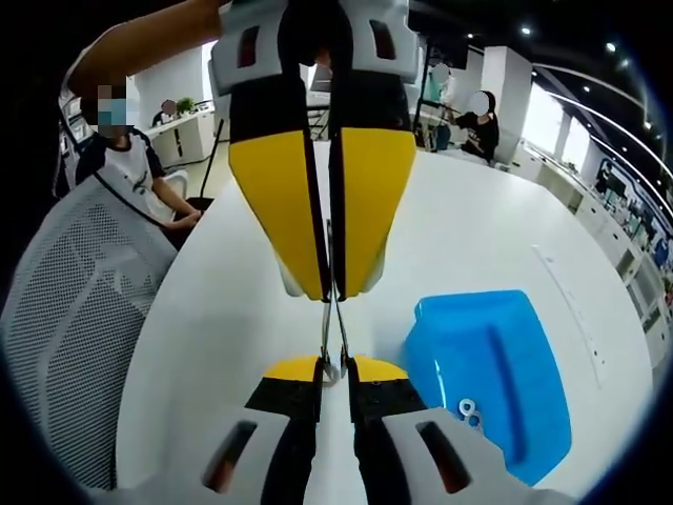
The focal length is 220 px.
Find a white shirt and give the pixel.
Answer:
(127, 169)

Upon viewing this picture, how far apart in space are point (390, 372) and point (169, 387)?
18.0 cm

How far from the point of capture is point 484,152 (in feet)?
5.059

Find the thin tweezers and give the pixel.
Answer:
(343, 325)

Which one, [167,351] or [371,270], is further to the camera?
[167,351]

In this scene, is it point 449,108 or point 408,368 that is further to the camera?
point 449,108

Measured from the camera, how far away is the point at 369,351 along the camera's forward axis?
17.0 cm

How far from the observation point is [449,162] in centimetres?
56.9

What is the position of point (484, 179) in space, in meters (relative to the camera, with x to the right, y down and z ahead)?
(0.416, -0.223, 0.513)

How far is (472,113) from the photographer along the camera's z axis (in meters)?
1.387

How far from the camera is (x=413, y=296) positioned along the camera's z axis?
21.4 cm

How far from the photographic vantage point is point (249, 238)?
26.5 centimetres

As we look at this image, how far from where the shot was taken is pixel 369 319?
19.4cm

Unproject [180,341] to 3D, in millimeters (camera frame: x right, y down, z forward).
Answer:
(-146, 78, 156)

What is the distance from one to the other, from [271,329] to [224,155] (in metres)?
3.377

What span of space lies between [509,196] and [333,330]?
1.907 feet

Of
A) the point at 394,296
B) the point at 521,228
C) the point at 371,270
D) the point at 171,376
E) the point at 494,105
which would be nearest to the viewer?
the point at 371,270

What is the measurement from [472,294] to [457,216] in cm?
23.3

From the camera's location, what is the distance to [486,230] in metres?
0.314
